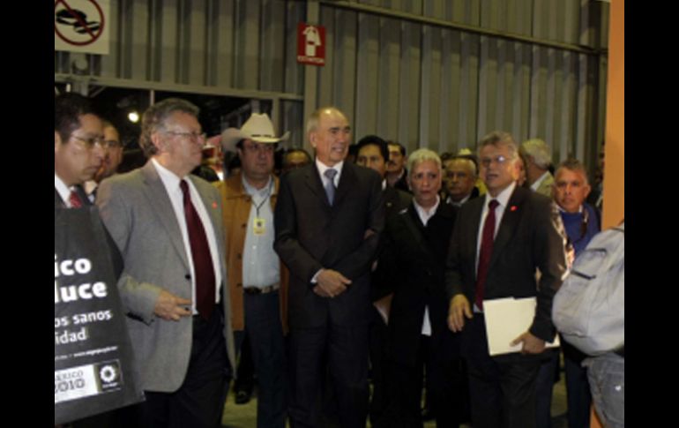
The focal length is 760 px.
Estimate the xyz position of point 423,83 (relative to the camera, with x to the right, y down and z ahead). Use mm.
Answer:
(1087, -1685, 9828)

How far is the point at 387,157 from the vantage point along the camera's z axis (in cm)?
533

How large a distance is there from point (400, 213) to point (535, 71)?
7.22 meters

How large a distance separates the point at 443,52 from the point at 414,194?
590 cm

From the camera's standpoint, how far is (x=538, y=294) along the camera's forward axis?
3.58 meters

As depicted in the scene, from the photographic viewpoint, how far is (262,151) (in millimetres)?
4523

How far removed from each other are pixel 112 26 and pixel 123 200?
5.02 meters

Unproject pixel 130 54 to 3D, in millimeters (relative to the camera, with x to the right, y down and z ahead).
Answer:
(-2114, -1611, 7684)

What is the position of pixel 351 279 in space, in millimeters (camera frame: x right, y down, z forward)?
(61, 333, 3891)

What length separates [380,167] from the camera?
17.1ft

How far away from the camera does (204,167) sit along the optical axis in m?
6.55

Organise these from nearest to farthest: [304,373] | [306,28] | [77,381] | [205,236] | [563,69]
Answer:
[77,381], [205,236], [304,373], [306,28], [563,69]

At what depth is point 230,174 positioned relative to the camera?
6023 mm

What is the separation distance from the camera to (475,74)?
10.4 metres

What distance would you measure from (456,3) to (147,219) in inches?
311

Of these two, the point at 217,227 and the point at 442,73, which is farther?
the point at 442,73

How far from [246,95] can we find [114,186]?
5.41 meters

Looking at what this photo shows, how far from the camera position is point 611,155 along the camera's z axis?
3162 millimetres

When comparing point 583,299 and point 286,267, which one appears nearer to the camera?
point 583,299

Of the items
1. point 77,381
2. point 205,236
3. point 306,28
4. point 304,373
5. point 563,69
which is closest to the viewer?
point 77,381

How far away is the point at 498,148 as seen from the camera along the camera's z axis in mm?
3740

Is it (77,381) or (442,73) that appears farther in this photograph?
(442,73)

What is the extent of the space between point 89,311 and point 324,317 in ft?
6.06
